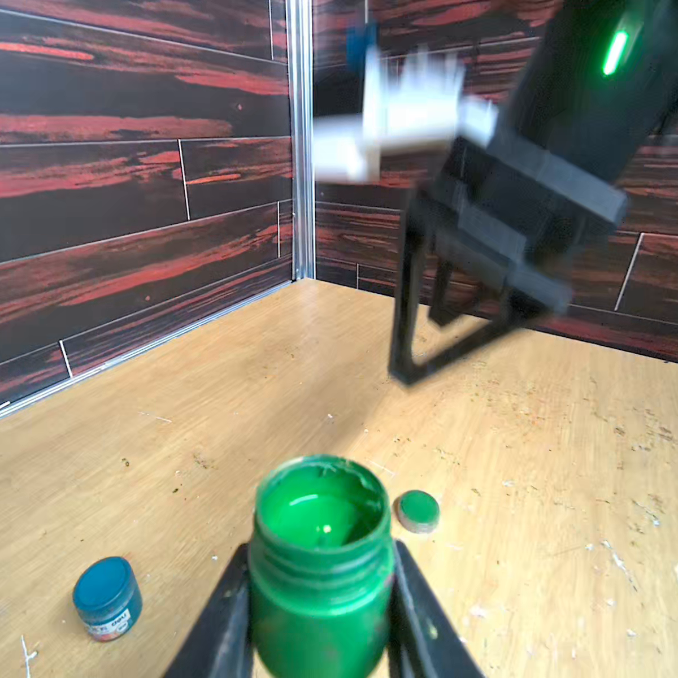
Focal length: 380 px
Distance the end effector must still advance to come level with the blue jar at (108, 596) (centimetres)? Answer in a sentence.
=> Along the tool axis, the blue jar at (108, 596) sits beyond the tool tip by 7.6 cm.
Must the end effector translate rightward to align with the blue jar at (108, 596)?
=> nope
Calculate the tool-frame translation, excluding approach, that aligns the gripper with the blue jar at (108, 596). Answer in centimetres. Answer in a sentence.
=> The gripper should go 12.3 cm to the left and 14.1 cm down.
